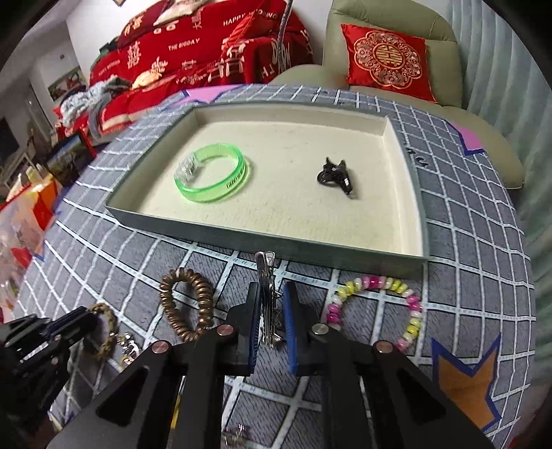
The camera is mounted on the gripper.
Seen from the camera, the surface at <163, 271> lies at a depth of 16.4 centimetres.
From the lens, the surface at <401, 93> is about 59.4 centimetres away.
Taking depth into account, the surface at <401, 93> and the surface at <322, 285> are 91.0 centimetres apart.
The scene depth at the surface at <100, 319> is 14.2 centimetres.
In camera coordinates, the surface at <315, 230> has a depth of 16.9 centimetres.
Measured from the camera, the surface at <171, 288> is 14.2 centimetres away.
